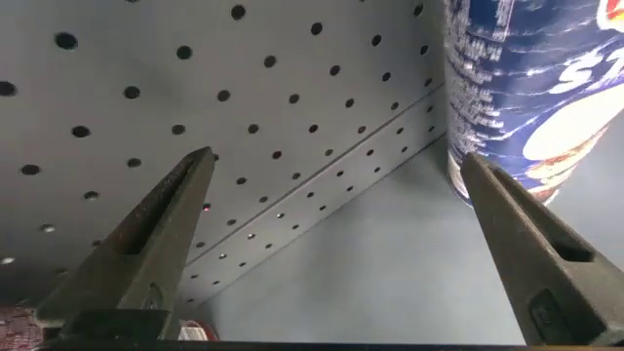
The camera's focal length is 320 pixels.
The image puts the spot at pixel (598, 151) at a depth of 0.21 m.
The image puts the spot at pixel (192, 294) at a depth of 0.24 m.
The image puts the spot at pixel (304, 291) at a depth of 0.23 m.
